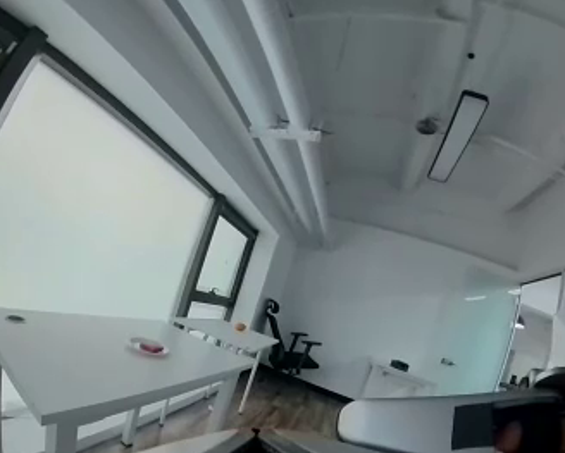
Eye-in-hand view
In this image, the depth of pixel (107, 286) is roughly 131 cm.
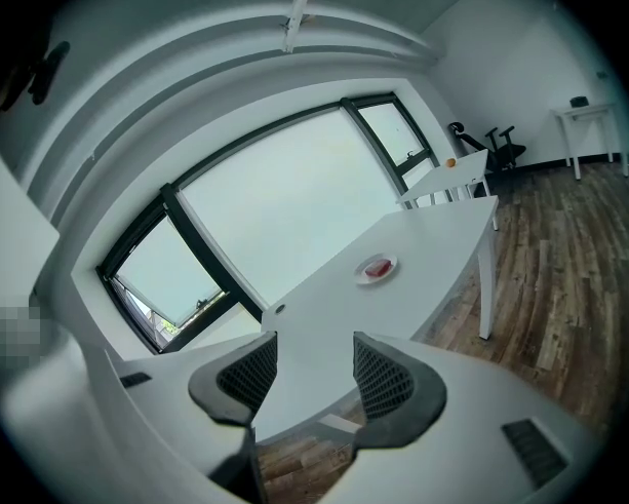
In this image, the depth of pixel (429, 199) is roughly 151 cm.
